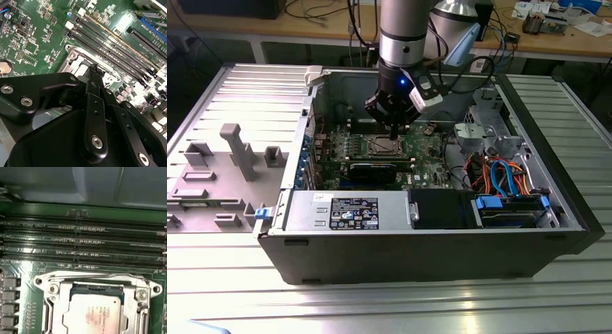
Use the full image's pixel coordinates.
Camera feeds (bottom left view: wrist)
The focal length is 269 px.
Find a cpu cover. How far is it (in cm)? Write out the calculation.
Position in the image: (140, 322)
Endpoints: (43, 316), (148, 324)
Span in the image = √((148 − 43)² + (324 − 316)²) = 105 px
Actual span ≈ 8.3 cm
Depth = focal length × actual span ÷ span in the image = 269 × 8.3 ÷ 105 = 21.3 cm
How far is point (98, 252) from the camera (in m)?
0.214
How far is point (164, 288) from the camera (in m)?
0.216
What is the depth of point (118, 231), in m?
0.214
